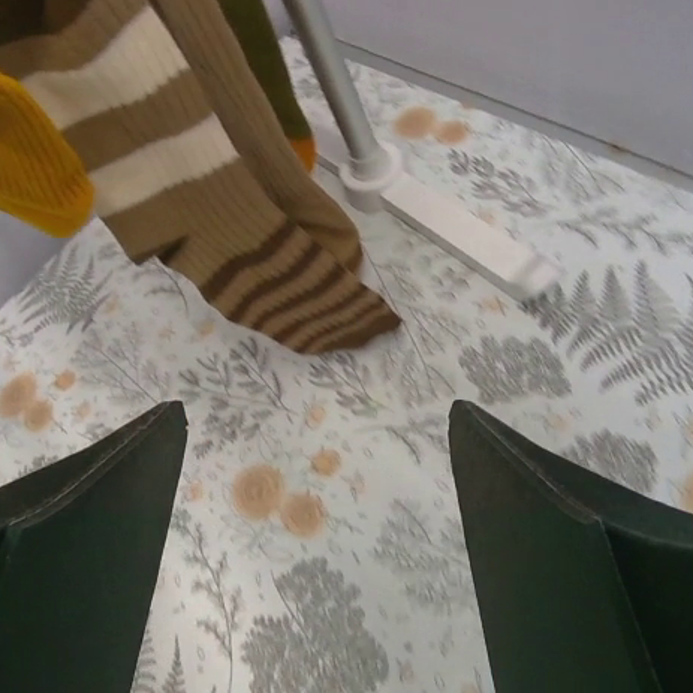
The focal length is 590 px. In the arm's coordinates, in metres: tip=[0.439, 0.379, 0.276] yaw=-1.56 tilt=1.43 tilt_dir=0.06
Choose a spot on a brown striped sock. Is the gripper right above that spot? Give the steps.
Brown striped sock: pixel (186, 0)
Spot straight below the gripper: (460, 579)
Gap right in the picture ≈ -0.041 m
Gap up in the picture ≈ 0.160 m
Picture right, in the arm's axes = (cos(yaw), sin(yaw)) = (cos(-1.56), sin(-1.56)) = (0.011, -1.000)
Picture up, in the arm's axes = (-sin(yaw), cos(yaw)) = (1.000, 0.011)
Move = gap right × picture right + gap up × picture up = -0.041 × (0.011, -1.000) + 0.160 × (1.000, 0.011) = (0.160, 0.043) m
Goal = tip + move = (0.439, 0.379) + (0.160, 0.043) = (0.599, 0.422) m
Distance to move = √(0.160² + 0.043²) = 0.166 m
Lined up (within 0.02 m)? 0.166 ≥ 0.02, so no
